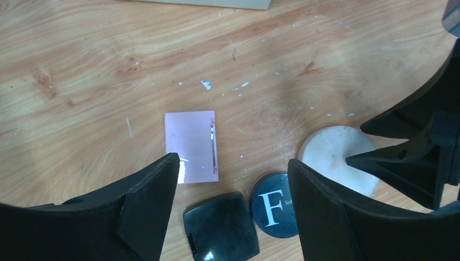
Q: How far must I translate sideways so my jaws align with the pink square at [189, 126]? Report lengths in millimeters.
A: 47 millimeters to the left.
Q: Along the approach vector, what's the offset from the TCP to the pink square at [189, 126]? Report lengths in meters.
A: ~0.077 meters.
